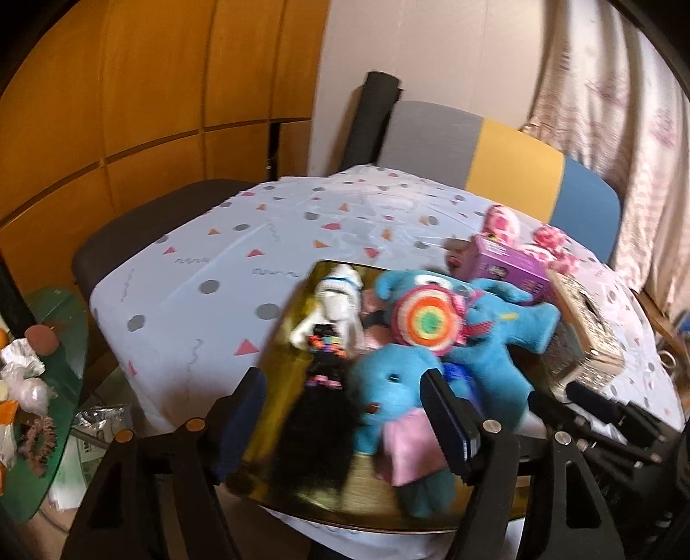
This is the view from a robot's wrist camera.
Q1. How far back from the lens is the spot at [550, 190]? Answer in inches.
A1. 28.6 in

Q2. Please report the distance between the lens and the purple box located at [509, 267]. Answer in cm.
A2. 28.6 cm

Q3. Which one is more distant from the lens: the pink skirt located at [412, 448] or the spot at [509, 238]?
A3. the spot at [509, 238]

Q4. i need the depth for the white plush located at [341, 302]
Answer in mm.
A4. 285 mm

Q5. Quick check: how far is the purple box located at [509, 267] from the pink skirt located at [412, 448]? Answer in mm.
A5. 249 mm

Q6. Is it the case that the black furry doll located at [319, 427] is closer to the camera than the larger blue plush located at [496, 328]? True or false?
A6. true

